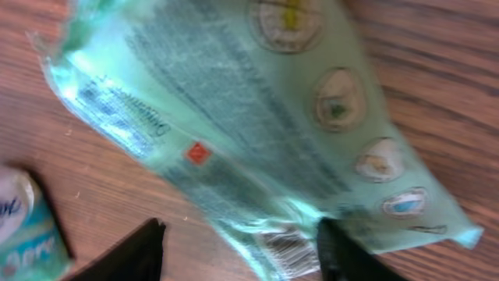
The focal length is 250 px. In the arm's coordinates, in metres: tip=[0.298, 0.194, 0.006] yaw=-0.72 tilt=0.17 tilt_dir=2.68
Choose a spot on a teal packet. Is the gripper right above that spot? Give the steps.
Teal packet: pixel (35, 261)
Spot straight below the gripper: (253, 203)
Error right in the picture ≈ -0.112 m
Error up in the picture ≈ -0.042 m
Picture right, in the arm's axes = (cos(yaw), sin(yaw)) = (cos(-0.72), sin(-0.72)) = (0.752, -0.659)
Picture up, in the arm's axes = (-sin(yaw), cos(yaw)) = (0.659, 0.752)
Move = error right · picture right + error up · picture up = -0.112 · (0.752, -0.659) + (-0.042) · (0.659, 0.752) = (-0.112, 0.042) m
Target = tip + move = (0.298, 0.194) + (-0.112, 0.042) = (0.186, 0.236) m
Length of the move = √((-0.112)² + 0.042²) = 0.120 m
Lined up (within 0.02 m)? 0.120 ≥ 0.02, so no
